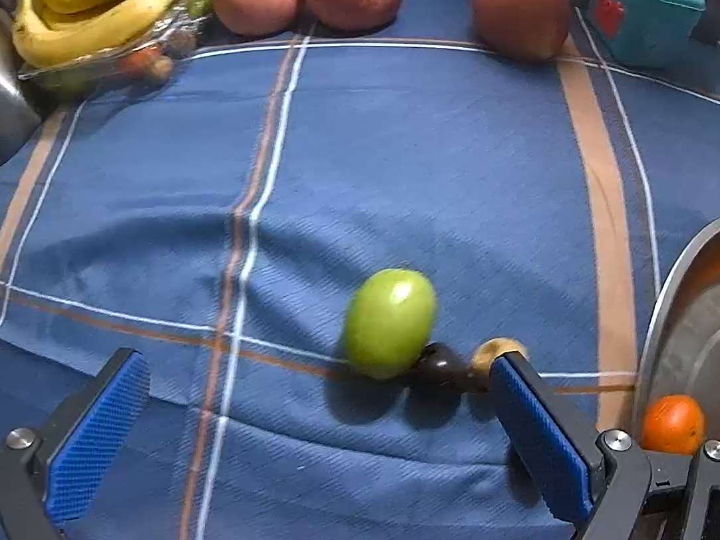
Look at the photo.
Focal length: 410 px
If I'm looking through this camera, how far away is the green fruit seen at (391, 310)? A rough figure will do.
approximately 17 cm

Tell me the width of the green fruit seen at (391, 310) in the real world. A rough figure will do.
approximately 4 cm

